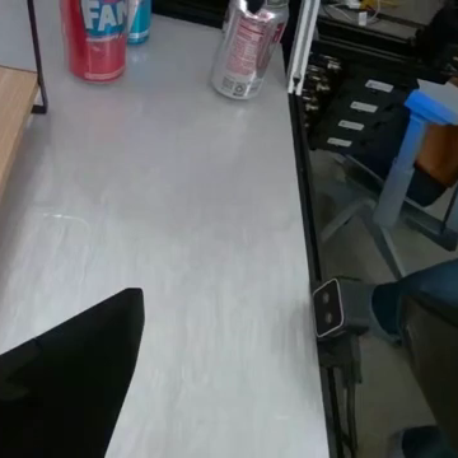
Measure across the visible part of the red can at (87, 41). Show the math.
Physical span ≈ 6.2 cm
Edge pixels: (65, 41), (126, 41)
Span in the image = 126 - 65 = 61 px
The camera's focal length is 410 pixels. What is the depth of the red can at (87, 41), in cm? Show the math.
Depth = focal length * physical span / span in the image = 410 * 6.2 / 61 = 41.7 cm
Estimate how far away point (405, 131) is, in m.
0.888
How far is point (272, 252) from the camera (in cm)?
40.7
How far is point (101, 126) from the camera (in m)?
0.433
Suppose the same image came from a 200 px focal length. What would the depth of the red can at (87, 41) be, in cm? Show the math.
Depth = focal length * physical span / span in the image = 200 * 6.2 / 61 = 20.3 cm
